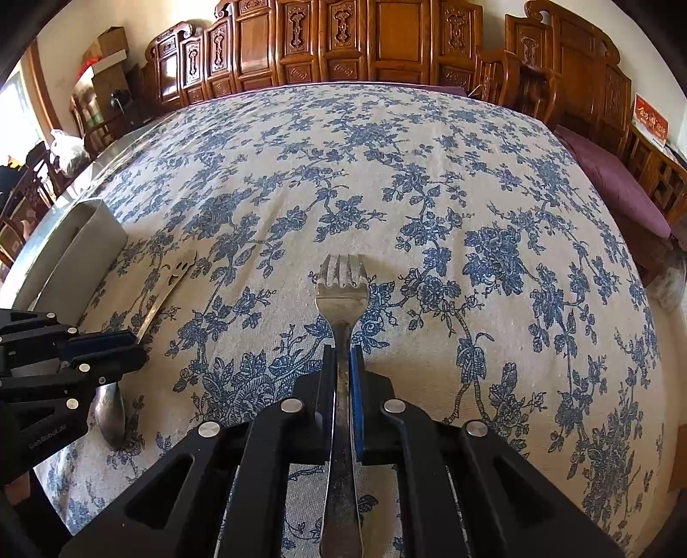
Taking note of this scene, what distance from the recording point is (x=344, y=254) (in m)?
0.169

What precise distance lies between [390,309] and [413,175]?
0.140 metres

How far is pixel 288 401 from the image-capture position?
0.080 metres

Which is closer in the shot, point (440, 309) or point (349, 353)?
point (349, 353)

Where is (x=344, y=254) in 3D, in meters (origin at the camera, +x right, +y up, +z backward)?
(0.001, 0.022, -0.169)

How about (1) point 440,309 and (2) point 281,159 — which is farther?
(2) point 281,159

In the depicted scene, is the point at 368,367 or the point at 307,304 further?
the point at 307,304

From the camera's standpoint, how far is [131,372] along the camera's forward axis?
130 millimetres

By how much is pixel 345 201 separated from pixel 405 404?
16.2 cm

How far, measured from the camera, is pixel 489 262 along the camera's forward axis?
15.6cm

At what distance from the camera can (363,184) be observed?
21.1cm

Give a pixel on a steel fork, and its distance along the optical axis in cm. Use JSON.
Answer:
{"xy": [342, 288], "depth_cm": 13.1}

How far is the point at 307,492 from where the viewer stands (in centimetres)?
9.4

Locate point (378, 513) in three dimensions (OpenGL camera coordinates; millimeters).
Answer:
(16, -100, -86)

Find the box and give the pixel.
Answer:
[82, 253]

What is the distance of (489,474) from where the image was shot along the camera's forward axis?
47 mm

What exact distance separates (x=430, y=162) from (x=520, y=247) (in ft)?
0.405

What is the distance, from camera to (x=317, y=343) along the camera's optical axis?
0.137 metres

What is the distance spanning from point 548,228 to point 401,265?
0.147 m
